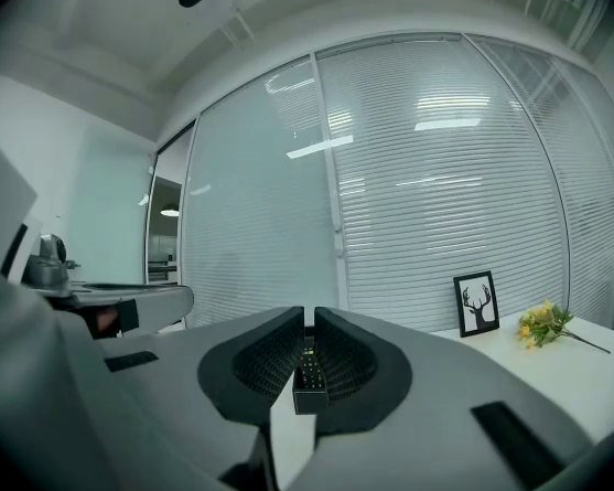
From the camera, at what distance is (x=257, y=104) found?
871mm

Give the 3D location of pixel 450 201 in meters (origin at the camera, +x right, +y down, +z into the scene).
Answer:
(0.550, -0.157, 0.505)

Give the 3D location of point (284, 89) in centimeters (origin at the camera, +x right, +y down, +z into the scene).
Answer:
(-14.4, -98.0, 79.3)

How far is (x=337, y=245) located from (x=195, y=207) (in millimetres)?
1028

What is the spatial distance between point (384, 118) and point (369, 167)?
10.47 inches

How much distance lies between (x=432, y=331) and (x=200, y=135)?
1.99 m

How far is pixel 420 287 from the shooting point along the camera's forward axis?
1.794 feet

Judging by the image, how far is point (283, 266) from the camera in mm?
756

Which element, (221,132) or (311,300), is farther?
(221,132)

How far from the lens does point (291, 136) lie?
759mm

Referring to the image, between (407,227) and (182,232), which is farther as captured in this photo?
(182,232)

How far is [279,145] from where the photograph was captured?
784 mm

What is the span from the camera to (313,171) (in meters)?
0.71

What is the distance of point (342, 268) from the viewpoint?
0.63m

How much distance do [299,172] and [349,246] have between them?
41.5cm

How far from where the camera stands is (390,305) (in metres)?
0.58

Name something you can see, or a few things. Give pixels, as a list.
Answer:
- box (308,392)

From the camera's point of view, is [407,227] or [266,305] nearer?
[407,227]
